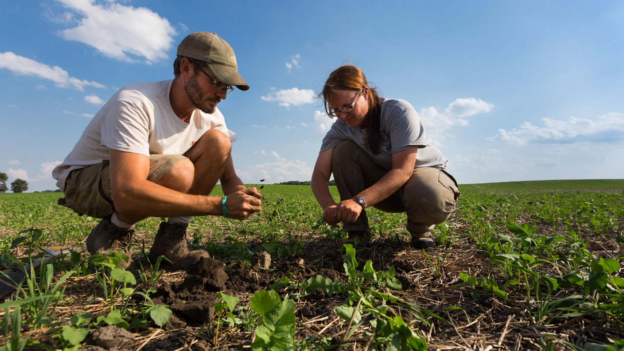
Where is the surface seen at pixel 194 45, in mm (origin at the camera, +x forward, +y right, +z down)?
(2533, -960, -1064)

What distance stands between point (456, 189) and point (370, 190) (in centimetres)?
113

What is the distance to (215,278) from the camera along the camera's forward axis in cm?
185

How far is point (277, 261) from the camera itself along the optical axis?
2.28 meters

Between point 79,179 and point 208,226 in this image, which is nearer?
point 79,179

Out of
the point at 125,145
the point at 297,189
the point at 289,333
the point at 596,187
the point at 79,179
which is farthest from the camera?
the point at 596,187

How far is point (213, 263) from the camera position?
2021mm

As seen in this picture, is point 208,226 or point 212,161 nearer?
point 212,161

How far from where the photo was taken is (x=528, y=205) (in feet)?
23.1

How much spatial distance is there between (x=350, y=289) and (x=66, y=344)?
4.34 ft

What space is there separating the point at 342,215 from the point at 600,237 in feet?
10.2

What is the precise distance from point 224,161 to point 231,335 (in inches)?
69.6

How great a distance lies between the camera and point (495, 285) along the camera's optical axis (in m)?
1.75

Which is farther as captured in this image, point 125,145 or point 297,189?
point 297,189

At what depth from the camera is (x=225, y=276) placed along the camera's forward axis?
193cm

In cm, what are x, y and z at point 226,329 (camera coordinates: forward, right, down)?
(145, -40, 72)

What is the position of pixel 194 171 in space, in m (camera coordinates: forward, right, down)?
(2.87, -1.08, -0.03)

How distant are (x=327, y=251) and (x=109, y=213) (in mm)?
1817

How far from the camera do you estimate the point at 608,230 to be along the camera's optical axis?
3.77 meters

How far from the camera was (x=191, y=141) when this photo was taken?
2.85m

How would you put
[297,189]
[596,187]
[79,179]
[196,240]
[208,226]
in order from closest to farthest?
[79,179] < [196,240] < [208,226] < [297,189] < [596,187]

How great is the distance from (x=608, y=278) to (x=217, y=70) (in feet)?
8.94

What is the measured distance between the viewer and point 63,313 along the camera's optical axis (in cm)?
159
